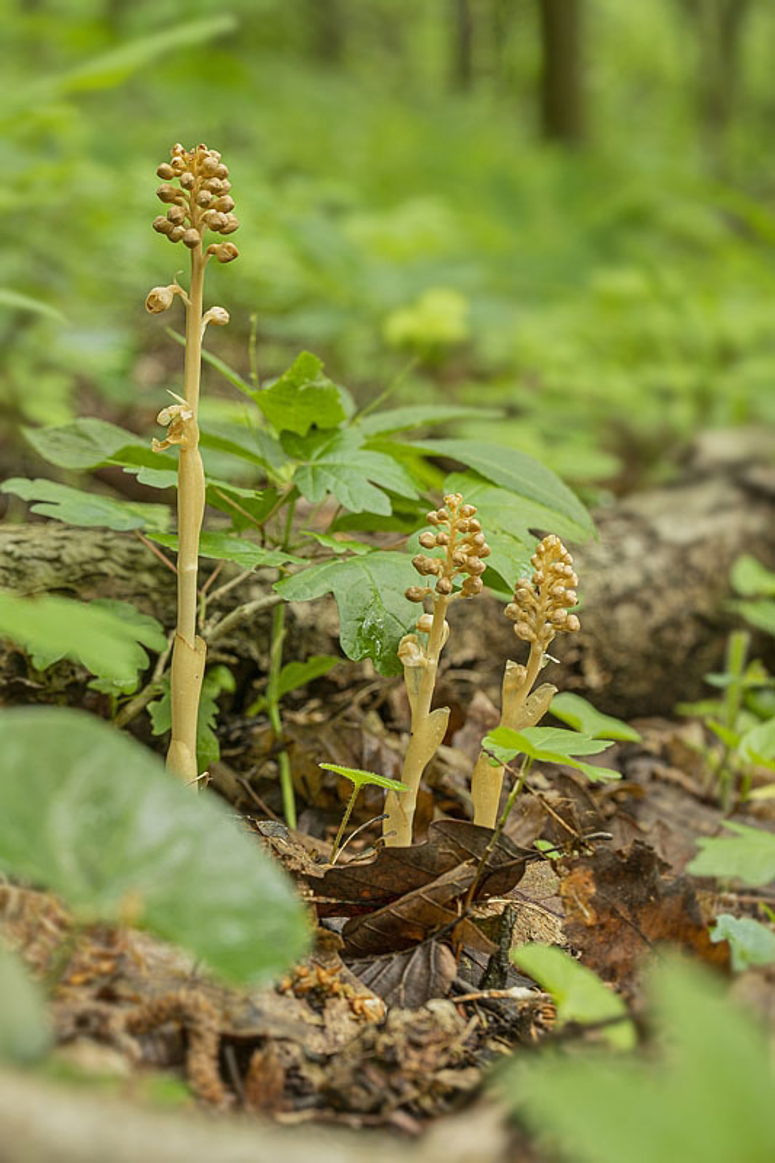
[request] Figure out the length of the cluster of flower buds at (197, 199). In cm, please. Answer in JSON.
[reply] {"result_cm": 4.4}
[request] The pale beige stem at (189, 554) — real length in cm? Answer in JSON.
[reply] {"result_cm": 19.8}
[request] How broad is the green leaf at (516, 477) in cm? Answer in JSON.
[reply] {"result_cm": 3.1}
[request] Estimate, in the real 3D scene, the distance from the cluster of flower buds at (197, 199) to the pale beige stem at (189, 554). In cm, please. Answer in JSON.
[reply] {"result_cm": 12.9}
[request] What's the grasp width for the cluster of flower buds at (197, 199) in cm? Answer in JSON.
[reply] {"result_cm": 2.8}
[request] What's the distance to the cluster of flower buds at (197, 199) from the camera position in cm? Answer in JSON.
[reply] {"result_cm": 51.0}
